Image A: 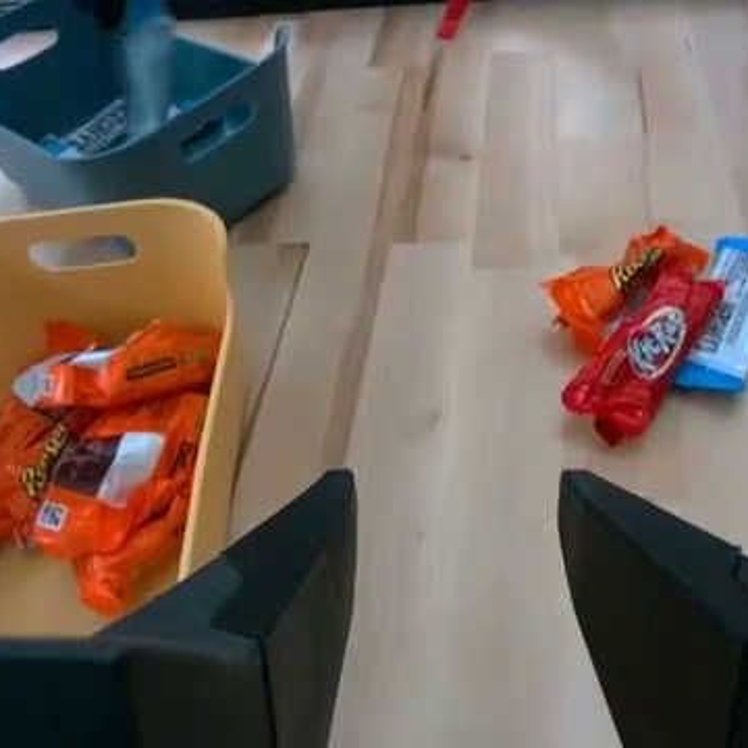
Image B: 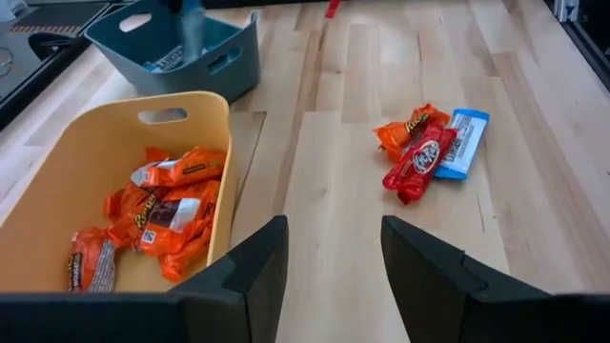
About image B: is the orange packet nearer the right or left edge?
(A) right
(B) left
(B)
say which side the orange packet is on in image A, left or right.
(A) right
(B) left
(B)
